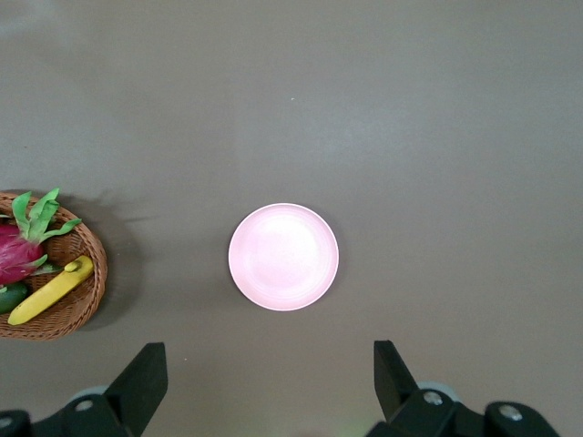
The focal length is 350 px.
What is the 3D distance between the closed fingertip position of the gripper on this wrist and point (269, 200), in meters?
0.493

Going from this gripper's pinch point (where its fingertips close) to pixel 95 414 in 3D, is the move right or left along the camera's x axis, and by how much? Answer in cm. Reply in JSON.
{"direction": "left", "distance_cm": 4.5}

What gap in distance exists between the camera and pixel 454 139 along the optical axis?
0.642 metres

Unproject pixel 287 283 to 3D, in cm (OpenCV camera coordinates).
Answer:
(-1.1, 11.8, 65.3)

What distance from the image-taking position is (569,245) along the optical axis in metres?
0.668

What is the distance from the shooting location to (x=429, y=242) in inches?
26.05

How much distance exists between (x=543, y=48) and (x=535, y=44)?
0.017 metres

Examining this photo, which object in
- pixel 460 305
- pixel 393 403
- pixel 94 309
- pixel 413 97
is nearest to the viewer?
pixel 393 403

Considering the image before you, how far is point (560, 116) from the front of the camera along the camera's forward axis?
2.102 feet

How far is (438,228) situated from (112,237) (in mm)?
606

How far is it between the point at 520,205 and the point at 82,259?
0.785 meters

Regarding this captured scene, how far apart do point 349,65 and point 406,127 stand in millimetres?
152

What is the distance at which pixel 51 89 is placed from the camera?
2.026 ft

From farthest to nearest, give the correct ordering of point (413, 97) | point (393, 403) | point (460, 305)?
point (460, 305), point (413, 97), point (393, 403)

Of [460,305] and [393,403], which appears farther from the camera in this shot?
[460,305]

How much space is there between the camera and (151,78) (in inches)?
24.39

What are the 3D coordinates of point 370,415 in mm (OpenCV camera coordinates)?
(153, 390, 697)

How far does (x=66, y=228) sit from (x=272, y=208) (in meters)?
0.336

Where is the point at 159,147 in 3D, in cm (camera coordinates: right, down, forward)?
(-24.0, -13.1, 63.2)

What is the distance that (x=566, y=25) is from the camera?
2.045ft

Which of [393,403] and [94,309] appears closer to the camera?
[393,403]

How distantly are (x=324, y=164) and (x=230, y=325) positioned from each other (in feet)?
1.152

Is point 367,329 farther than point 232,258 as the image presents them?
Yes

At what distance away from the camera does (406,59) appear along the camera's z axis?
2.050ft

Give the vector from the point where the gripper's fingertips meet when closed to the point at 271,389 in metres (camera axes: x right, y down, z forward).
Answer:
(-0.031, 0.272, 0.523)

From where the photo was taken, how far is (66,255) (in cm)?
62.8

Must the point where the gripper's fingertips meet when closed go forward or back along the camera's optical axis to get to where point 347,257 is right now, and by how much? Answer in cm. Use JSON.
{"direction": "forward", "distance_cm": 49.8}
